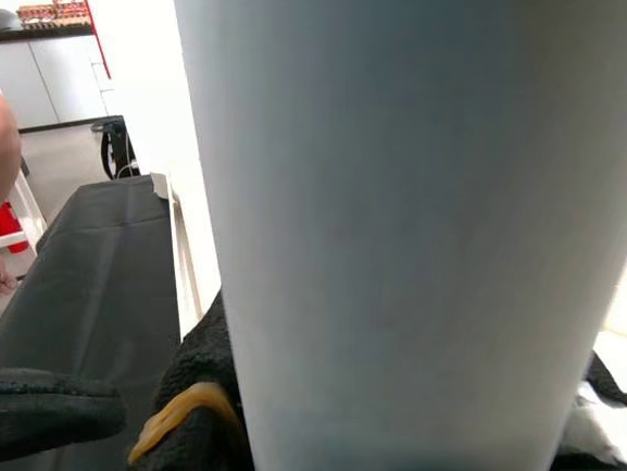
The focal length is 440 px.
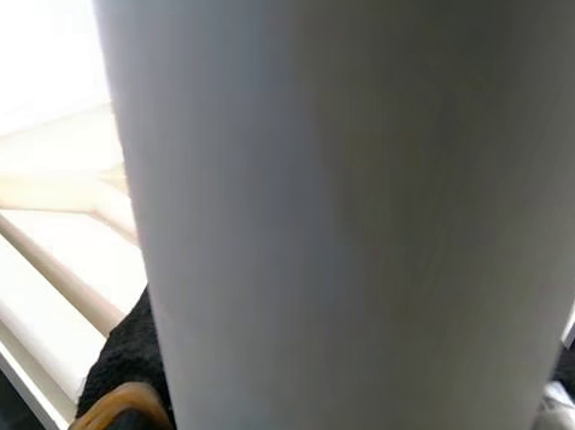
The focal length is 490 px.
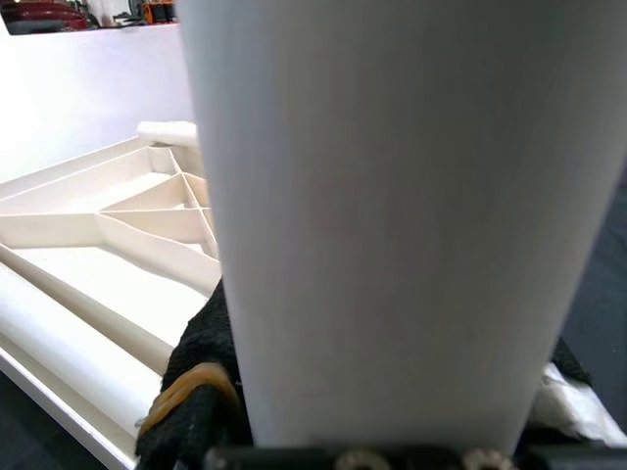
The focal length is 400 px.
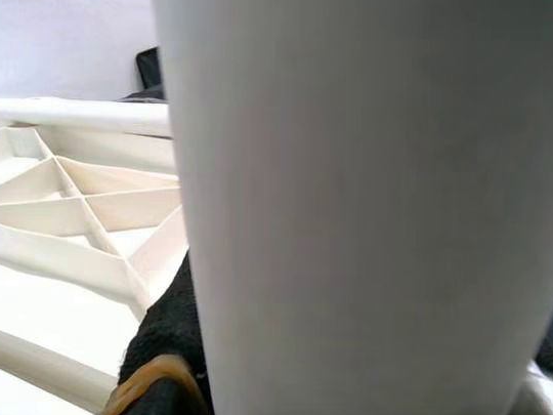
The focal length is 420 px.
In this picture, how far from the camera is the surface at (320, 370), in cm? 5.8 centimetres
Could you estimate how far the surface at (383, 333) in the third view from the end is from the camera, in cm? 5.2 centimetres
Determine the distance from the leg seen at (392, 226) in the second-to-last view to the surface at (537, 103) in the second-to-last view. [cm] 2.0 centimetres
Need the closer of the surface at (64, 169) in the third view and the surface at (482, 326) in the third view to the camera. the surface at (482, 326) in the third view
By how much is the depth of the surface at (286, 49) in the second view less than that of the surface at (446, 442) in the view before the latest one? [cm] 2.1 centimetres
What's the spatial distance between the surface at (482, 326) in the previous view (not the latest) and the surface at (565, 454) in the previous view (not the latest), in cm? 2.0 centimetres
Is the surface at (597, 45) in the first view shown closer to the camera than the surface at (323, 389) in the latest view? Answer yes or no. yes
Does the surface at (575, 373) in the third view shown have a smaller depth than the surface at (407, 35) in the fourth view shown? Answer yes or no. no
